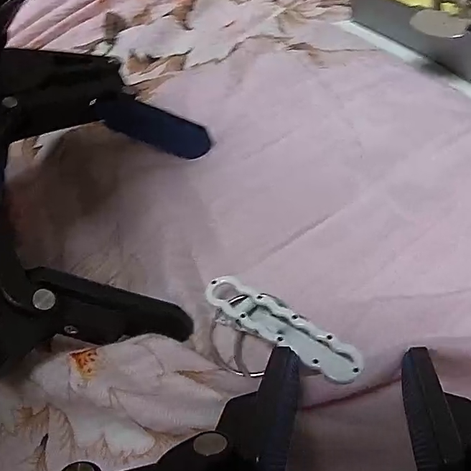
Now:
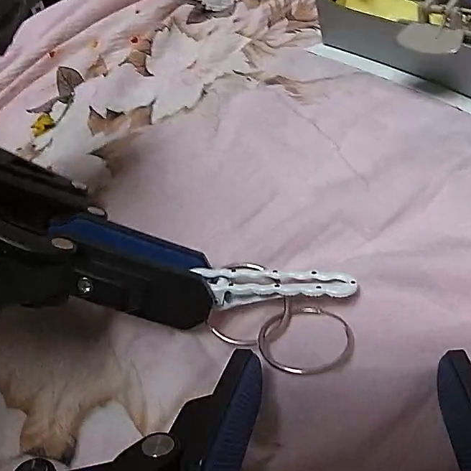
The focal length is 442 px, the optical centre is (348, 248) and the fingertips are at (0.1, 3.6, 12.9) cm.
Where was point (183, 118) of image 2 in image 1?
[212, 67]
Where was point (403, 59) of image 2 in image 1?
[417, 41]
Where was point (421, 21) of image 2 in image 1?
[434, 7]
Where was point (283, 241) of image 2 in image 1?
[279, 178]
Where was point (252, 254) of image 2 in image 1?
[249, 184]
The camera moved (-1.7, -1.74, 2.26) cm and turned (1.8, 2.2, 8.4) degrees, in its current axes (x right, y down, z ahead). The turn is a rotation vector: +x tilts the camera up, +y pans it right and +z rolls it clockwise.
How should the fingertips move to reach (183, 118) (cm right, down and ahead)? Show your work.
Same point in image 1: (212, 67)
Lens distortion: too large to triangulate
Estimated depth ≈ 22.7 cm
Right of the camera ≈ -9.2 cm
Down from the camera ≈ -7.3 cm
From the fingertips = (right, down, depth) − fingertips = (-9.2, -7.3, 22.7) − (0.1, 3.6, 12.9) = (-9.3, -10.9, 9.8) cm
Between the fingers? no
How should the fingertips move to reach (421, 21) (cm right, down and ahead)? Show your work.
Same point in image 1: (434, 7)
Lens distortion: noticeable, but triangulation still works here
Corrected for the turn = (434, 7) rotated by (-1.8, -2.2, -8.4) degrees = (381, 17)
Disparity in x = 381 − 421 = -40 px
Pixels from centre = 381 − 348 = 33 px
Depth = (focal length × move right − pixels from centre × move ahead) ÷ disparity = (442 × (-1.7) − 33 × 2.26) ÷ (-40) = (-751.4 − 74.58) ÷ (-40) = -825.98 ÷ (-40) = 20.6 cm
Right of the camera ≈ 3.8 cm
Down from the camera ≈ -11.8 cm
From the fingertips = (right, down, depth) − fingertips = (3.8, -11.8, 20.6) − (0.1, 3.6, 12.9) = (3.7, -15.4, 7.7) cm
Between the fingers? no
